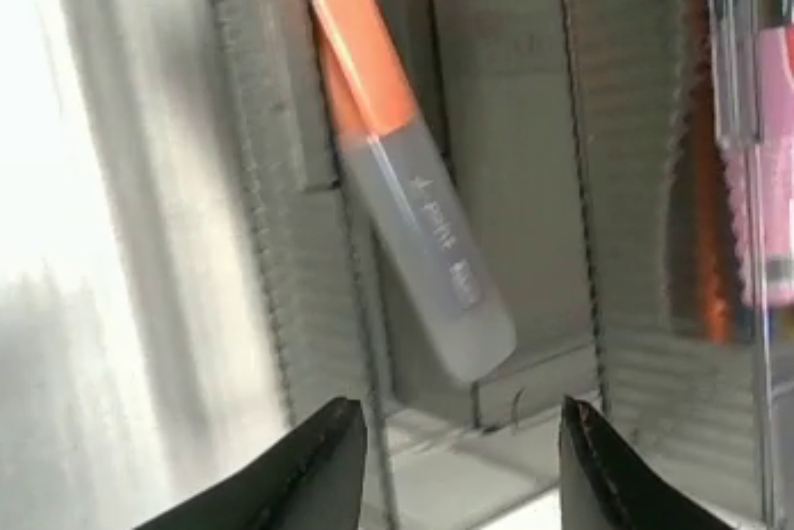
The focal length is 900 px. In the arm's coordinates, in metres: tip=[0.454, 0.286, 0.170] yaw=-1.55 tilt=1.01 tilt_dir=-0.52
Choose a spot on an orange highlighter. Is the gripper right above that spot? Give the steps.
Orange highlighter: at (393, 165)
Going straight down, the gripper lands at: (156, 345)
Error right in the picture ≈ 0.034 m
Error up in the picture ≈ 0.050 m
Picture right, in the arm's axes = (cos(yaw), sin(yaw)) = (cos(-1.55), sin(-1.55)) = (0.021, -1.000)
Picture up, in the arm's axes = (-sin(yaw), cos(yaw)) = (1.000, 0.021)
Move = error right × picture right + error up × picture up = 0.034 × (0.021, -1.000) + 0.050 × (1.000, 0.021) = (0.051, -0.033) m
New position = tip + move = (0.454, 0.286) + (0.051, -0.033) = (0.505, 0.253) m
Length of the move = √(0.051² + (-0.033)²) = 0.061 m
Lined up (within 0.02 m)? 0.061 ≥ 0.02, so no
